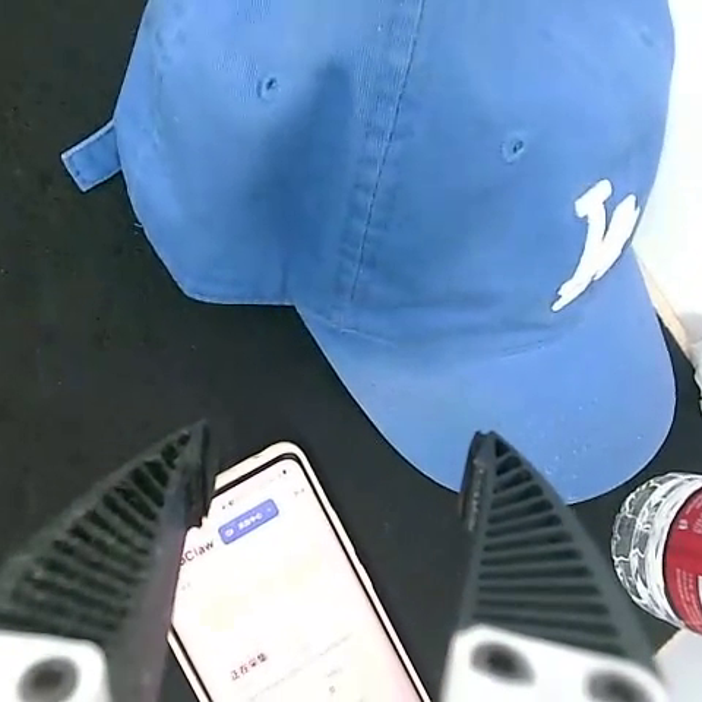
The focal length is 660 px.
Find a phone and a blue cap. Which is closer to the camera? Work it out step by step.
Phone: pixel (296, 600), depth: about 24.0 cm
Blue cap: pixel (398, 192), depth: about 17.6 cm
Compare the depths: 17.6 < 24.0
Closer to the camera: blue cap
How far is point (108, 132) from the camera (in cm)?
24.2
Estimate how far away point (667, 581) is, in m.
0.242
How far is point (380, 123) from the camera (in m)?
0.167
